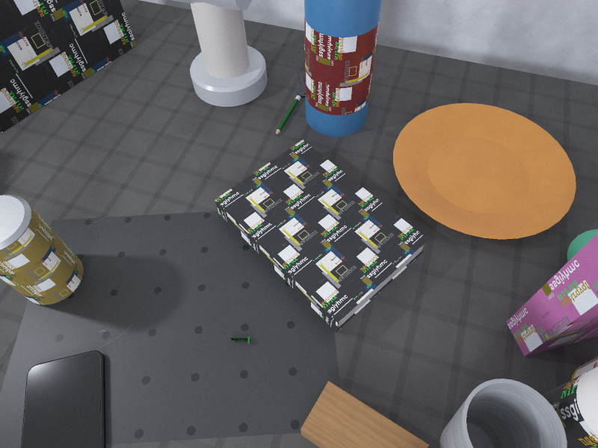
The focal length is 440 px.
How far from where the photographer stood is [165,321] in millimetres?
479

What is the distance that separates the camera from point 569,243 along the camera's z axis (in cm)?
52.1

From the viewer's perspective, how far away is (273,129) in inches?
24.89

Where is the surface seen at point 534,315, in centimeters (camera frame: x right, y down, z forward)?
(22.1, 8.6, 41.7)

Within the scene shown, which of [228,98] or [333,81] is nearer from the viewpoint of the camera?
[333,81]

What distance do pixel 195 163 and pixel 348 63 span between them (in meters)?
0.239

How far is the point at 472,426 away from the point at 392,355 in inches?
3.69

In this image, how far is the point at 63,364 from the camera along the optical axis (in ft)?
1.470

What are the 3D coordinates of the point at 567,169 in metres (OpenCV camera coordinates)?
(0.336, -0.068, 0.556)

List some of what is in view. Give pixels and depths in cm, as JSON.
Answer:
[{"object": "plate", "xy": [484, 171], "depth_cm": 57.7}, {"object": "pencil", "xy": [288, 114], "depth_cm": 63.8}, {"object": "can", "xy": [35, 254], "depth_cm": 42.6}, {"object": "book", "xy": [321, 231], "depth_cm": 50.3}]

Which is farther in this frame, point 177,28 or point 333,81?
point 177,28

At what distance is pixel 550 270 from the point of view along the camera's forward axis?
502mm

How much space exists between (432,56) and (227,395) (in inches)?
23.26

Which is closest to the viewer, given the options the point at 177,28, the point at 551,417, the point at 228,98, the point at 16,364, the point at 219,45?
the point at 551,417

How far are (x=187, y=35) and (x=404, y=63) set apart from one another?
0.367 meters

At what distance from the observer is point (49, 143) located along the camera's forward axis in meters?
0.626

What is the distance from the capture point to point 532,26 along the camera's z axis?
683mm

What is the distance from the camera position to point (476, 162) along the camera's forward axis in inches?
23.07
